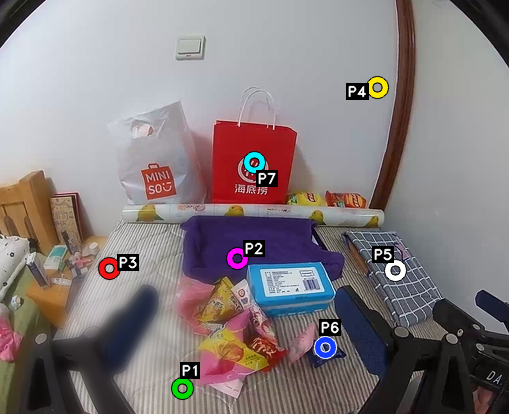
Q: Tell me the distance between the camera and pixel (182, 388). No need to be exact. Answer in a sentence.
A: Measured from the camera, pixel (182, 388) is 210mm away.
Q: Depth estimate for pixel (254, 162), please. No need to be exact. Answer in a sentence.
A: The distance between the lens and pixel (254, 162) is 580mm.
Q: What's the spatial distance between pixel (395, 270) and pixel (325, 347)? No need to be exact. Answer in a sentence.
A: The vector from pixel (395, 270) to pixel (325, 347) has a length of 333mm.
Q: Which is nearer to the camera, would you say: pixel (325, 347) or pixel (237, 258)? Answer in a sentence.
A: Between pixel (325, 347) and pixel (237, 258), the one closer to the camera is pixel (325, 347).
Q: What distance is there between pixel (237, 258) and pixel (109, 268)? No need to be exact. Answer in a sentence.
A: The 3D distance between pixel (237, 258) and pixel (109, 268) comes to 312mm.
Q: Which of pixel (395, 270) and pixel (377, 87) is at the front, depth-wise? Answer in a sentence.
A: Between pixel (395, 270) and pixel (377, 87), the one more in the foreground is pixel (395, 270).
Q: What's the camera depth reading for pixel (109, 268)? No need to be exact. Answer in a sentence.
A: Measured from the camera, pixel (109, 268) is 390mm away.
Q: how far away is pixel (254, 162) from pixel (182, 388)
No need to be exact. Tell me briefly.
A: Straight-line distance, pixel (182, 388) to pixel (254, 162): 542mm.
